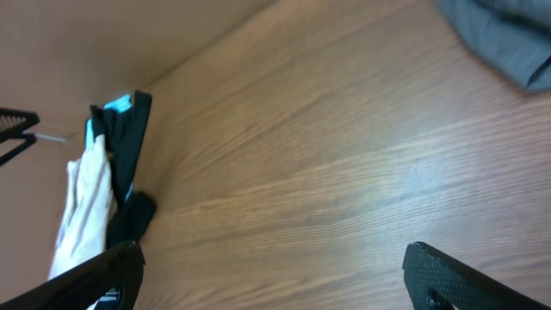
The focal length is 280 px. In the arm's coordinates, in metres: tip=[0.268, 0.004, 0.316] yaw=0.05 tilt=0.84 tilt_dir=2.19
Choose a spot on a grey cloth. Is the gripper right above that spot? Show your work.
Grey cloth: at (504, 38)
Where the gripper would land: (401, 233)
Error right in the picture ~ 0.137 m
Error up in the picture ~ 0.222 m
Picture right, in the arm's axes = (cos(yaw), sin(yaw)) = (cos(0.05), sin(0.05)) = (0.999, 0.050)
Picture up, in the arm's axes = (-sin(yaw), cos(yaw)) = (-0.050, 0.999)
Move = error right * picture right + error up * picture up = 0.137 * (0.999, 0.050) + 0.222 * (-0.050, 0.999) = (0.126, 0.229) m
Target = tip + move = (0.268, 0.004) + (0.126, 0.229) = (0.394, 0.233) m
Length of the move = sqrt(0.126**2 + 0.229**2) = 0.261 m
Lined up (within 0.02 m)? 0.261 >= 0.02, so no
